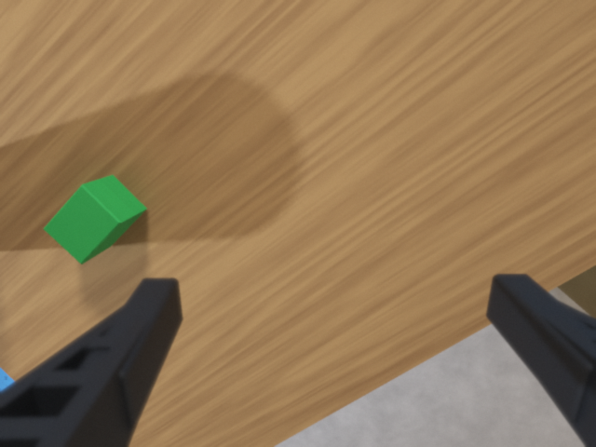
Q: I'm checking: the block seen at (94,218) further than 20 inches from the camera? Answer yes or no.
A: No.
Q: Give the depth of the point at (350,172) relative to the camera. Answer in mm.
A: I'd estimate 227 millimeters.
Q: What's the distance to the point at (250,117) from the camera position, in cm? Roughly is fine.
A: It's roughly 22 centimeters from the lens.
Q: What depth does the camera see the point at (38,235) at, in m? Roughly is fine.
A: Looks like 0.26 meters.
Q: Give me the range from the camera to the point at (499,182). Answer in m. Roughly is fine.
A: It's about 0.22 meters away.
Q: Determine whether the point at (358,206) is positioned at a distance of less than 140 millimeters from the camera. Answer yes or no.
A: No.
